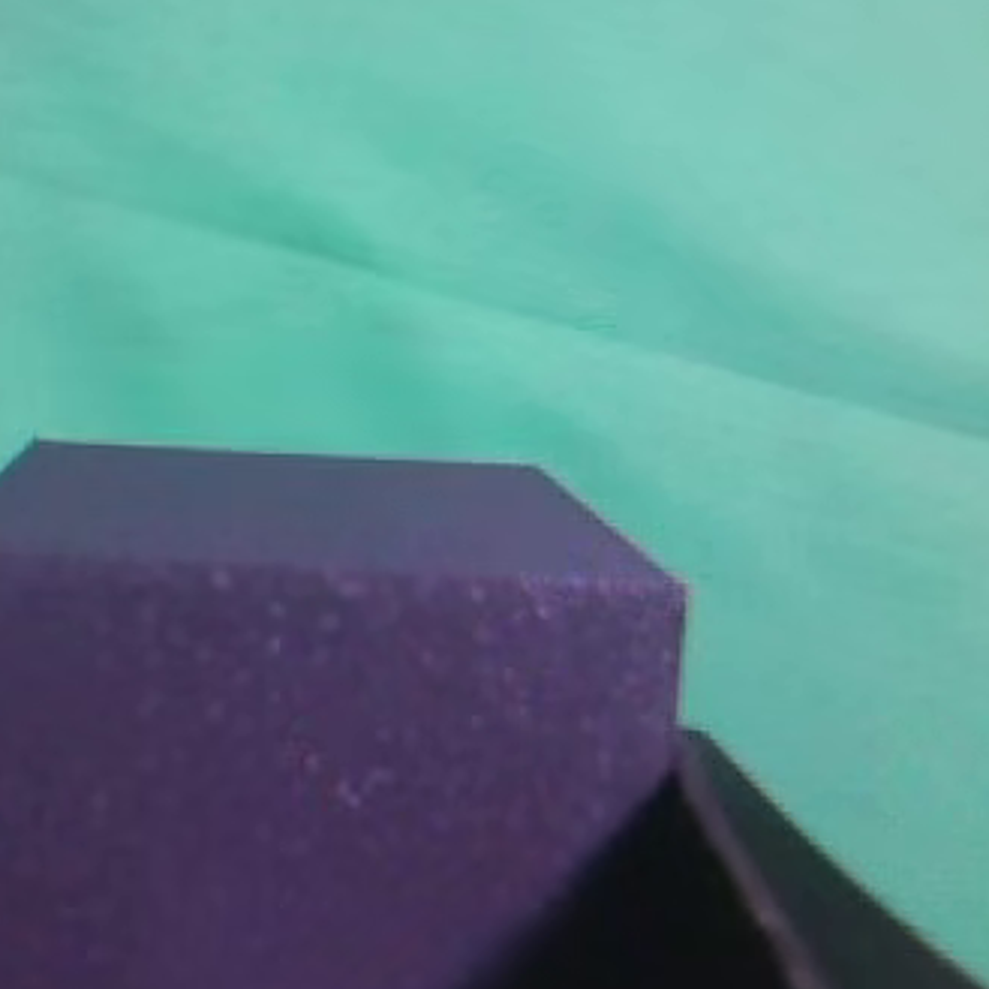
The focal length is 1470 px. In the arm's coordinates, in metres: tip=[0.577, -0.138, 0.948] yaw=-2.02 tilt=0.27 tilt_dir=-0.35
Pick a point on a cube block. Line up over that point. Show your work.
Cube block: at (281, 780)
Going straight down, the gripper lands at: (272, 730)
Offset right in the image ≈ 0.000 m
Offset up in the image ≈ 0.001 m
Image right, in the arm's axes = (cos(yaw), sin(yaw)) = (cos(-2.02), sin(-2.02)) = (-0.434, -0.901)
Image up, in the arm's axes = (-sin(yaw), cos(yaw)) = (0.901, -0.434)
Move = offset right × image right + offset up × image up = 0.000 × (-0.434, -0.901) + 0.001 × (0.901, -0.434) = (0.001, 0.000) m
New position = tip + move = (0.577, -0.138) + (0.001, 0.000) = (0.578, -0.138) m
Length of the move = √(0.001² + 0.000²) = 0.001 m
Lined up before the move (within 0.02 m)? 0.001 < 0.02, so yes
